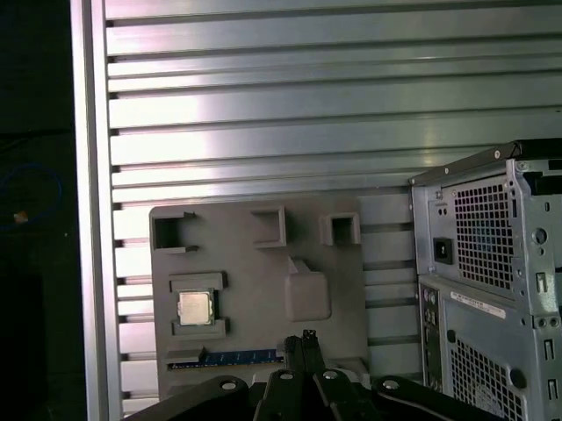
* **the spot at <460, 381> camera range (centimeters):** 28.5
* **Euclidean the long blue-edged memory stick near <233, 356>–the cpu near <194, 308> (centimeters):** 6.2
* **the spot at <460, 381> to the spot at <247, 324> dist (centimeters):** 20.0
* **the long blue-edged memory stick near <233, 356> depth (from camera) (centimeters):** 34.7
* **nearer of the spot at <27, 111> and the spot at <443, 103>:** spot at <443, 103>
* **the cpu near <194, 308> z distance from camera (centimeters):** 34.6
